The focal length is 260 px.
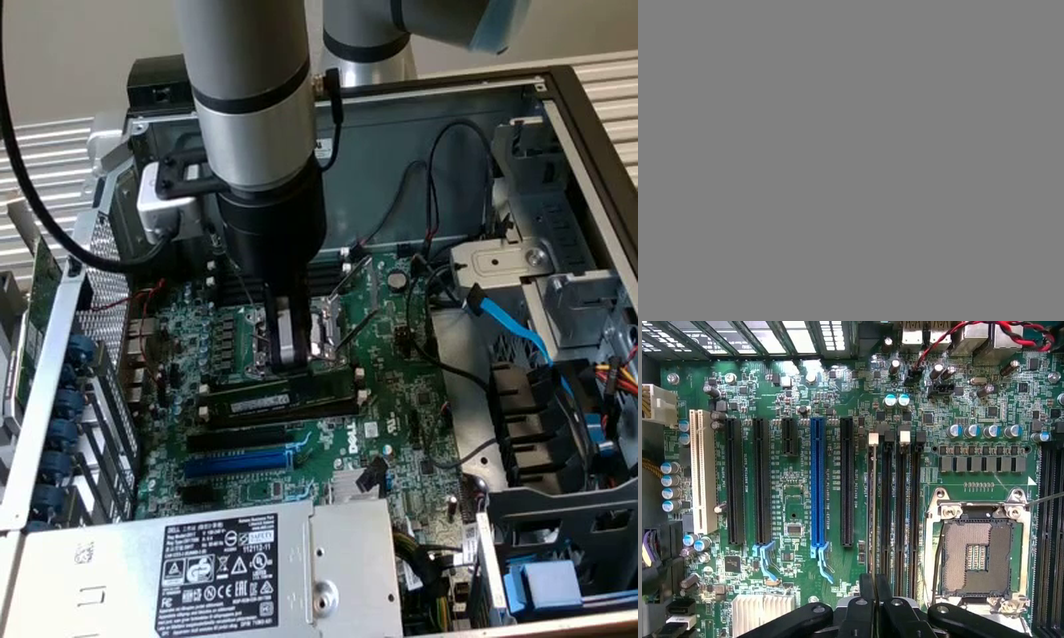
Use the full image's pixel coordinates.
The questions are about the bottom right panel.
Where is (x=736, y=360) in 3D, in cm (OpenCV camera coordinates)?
(-8.4, -8.9, 18.7)

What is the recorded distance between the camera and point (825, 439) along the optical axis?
18.9 cm

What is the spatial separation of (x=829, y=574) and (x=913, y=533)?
71mm

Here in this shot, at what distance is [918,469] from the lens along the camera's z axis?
188mm

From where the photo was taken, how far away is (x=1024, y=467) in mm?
182

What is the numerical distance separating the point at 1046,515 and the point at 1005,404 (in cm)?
8.6

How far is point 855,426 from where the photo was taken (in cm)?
18.9

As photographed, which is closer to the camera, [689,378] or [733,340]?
[733,340]

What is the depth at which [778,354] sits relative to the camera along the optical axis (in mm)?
180

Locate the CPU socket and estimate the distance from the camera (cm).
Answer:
(978, 555), 19.2 cm

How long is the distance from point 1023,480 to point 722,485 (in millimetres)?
222

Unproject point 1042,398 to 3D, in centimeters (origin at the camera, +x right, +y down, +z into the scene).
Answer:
(13.7, -6.0, 18.4)

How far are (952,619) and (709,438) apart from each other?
0.596 ft

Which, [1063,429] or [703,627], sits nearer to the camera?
[1063,429]

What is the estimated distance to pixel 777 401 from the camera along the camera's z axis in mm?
188

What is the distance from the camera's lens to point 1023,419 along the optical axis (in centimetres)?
18.5

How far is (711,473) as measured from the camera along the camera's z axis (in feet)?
0.61
